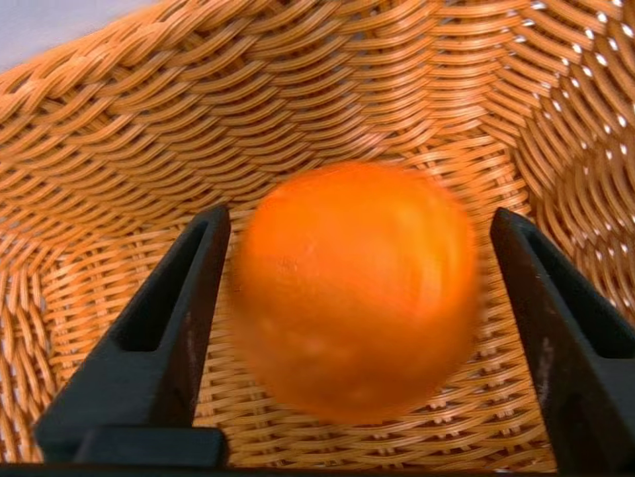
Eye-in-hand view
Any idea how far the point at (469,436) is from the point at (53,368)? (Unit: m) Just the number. 0.193
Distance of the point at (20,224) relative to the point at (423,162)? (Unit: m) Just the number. 0.179
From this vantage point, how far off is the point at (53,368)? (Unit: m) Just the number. 0.208
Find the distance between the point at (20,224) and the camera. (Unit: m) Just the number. 0.190
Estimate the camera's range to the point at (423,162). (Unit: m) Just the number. 0.188
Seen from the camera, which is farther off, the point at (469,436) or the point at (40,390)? point at (40,390)
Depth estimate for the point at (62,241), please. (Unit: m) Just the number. 0.211
